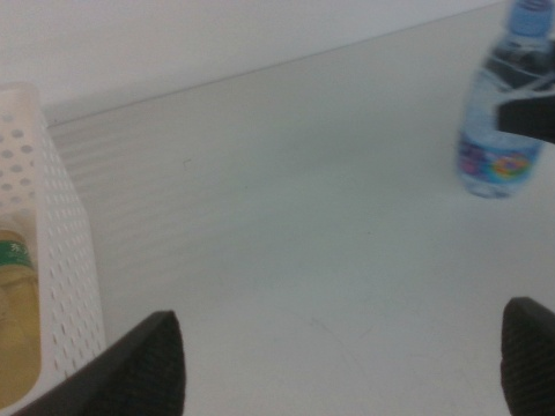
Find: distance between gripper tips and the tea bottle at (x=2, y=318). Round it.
~32 cm

